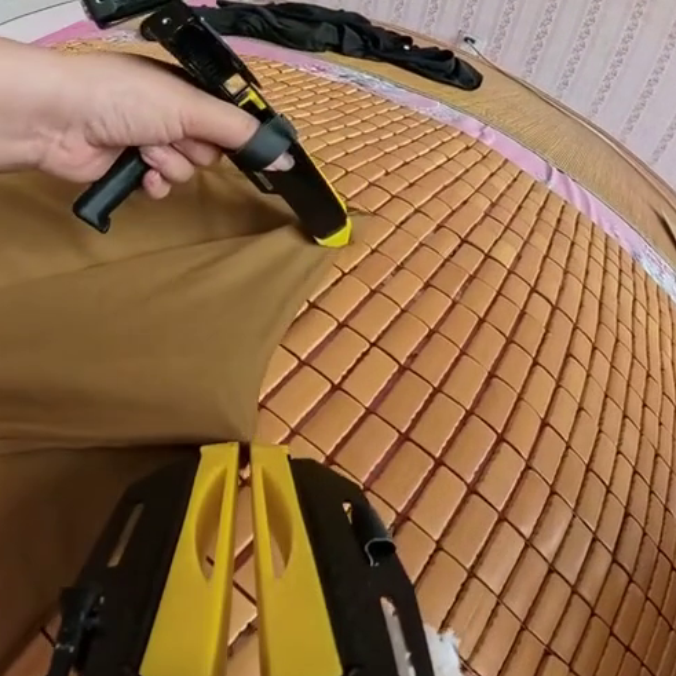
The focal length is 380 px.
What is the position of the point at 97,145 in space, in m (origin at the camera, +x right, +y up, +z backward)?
(-0.121, 0.115, -0.178)

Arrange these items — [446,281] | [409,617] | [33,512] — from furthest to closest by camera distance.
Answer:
[446,281] > [33,512] > [409,617]

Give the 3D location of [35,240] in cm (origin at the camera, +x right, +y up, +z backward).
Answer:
(-22.2, 9.1, -23.8)

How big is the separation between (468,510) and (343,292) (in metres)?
0.157

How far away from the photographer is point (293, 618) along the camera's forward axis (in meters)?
0.056

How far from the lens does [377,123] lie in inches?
19.09

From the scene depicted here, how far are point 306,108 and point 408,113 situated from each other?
15.7 cm

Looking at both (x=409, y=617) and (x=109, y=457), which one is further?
(x=109, y=457)

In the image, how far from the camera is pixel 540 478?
0.719 ft

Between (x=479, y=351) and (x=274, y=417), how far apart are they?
15.1cm

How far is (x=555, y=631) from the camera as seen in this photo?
0.538 ft

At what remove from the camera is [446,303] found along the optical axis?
0.287 meters

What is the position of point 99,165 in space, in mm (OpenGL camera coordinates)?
(-127, 108, -190)

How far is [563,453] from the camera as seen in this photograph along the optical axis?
0.238m

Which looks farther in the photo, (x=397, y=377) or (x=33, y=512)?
(x=397, y=377)

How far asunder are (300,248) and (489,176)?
1.033ft

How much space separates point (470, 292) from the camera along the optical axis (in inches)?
11.90

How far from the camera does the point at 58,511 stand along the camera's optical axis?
5.26 inches

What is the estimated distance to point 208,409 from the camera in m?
0.188

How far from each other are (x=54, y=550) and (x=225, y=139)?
0.752 ft

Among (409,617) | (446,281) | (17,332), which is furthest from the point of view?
(446,281)

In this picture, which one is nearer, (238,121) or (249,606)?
(249,606)

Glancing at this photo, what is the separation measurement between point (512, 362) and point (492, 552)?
0.438 feet
